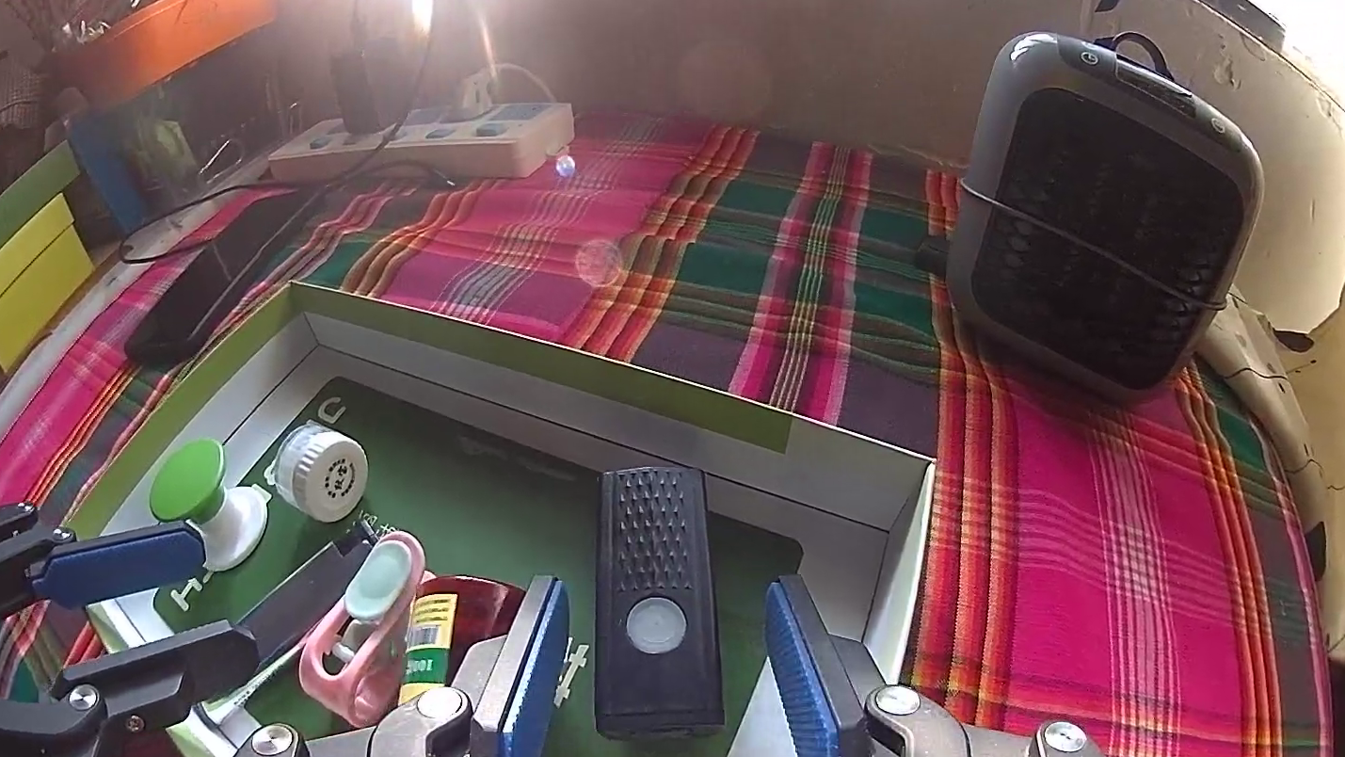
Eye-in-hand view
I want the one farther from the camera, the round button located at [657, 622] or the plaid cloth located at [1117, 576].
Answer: the plaid cloth
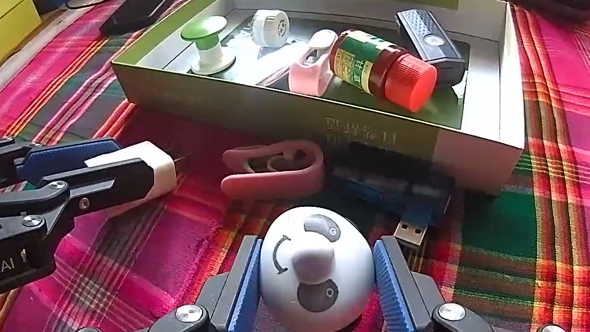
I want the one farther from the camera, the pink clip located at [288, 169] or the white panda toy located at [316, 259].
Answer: the pink clip
